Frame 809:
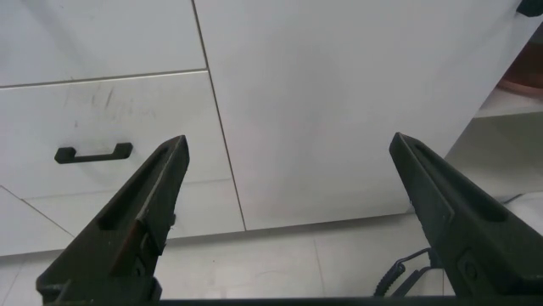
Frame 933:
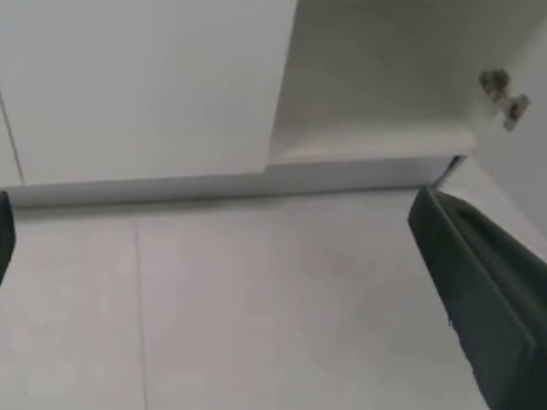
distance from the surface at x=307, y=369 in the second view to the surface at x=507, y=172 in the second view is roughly 46.0 cm
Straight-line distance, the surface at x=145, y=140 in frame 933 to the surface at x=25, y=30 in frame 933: 23.9 cm.
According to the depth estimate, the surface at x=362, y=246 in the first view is 74.4 cm from the camera.
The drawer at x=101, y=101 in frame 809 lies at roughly 34.1 cm from the camera.
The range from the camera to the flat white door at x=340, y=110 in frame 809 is 40.0 cm.
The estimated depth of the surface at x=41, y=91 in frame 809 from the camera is 32.3 cm.
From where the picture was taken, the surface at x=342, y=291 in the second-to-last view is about 67.2 cm away.
